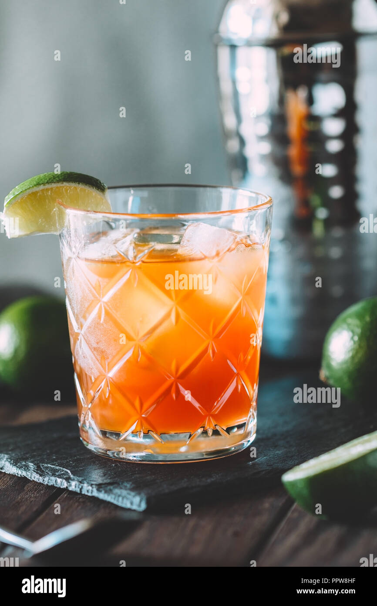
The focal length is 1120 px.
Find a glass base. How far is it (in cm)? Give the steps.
Location: (170, 444)
Edge pixels: (87, 447), (251, 441)
Span in the image = √((251 − 87)² + (447 − 441)²) = 164 px
Real span ≈ 6.6 cm
Depth = focal length × real span / span in the image = 1120 × 6.6 / 164 = 45.1 cm
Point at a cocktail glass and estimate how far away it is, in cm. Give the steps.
Location: (166, 318)
Edge pixels: (159, 461), (173, 185)
Span in the image = √((173 − 159)² + (461 − 185)²) = 276 px
Real span ≈ 11.0 cm
Depth = focal length × real span / span in the image = 1120 × 11.0 / 276 = 44.6 cm
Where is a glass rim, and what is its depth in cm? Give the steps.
Location: (178, 216)
Edge pixels: (60, 205), (271, 199)
Span in the image = √((271 − 60)² + (205 − 199)²) = 211 px
Real span ≈ 8.2 cm
Depth = focal length × real span / span in the image = 1120 × 8.2 / 211 = 43.5 cm
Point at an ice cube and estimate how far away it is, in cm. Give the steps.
Location: (207, 240)
Edge pixels: (180, 242), (239, 240)
Span in the image = √((239 − 180)² + (242 − 240)²) = 59 px
Real span ≈ 2.3 cm
Depth = focal length × real span / span in the image = 1120 × 2.3 / 59 = 43.7 cm
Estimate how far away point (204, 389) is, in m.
0.443
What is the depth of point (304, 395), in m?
0.539
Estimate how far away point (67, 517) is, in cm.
41.3
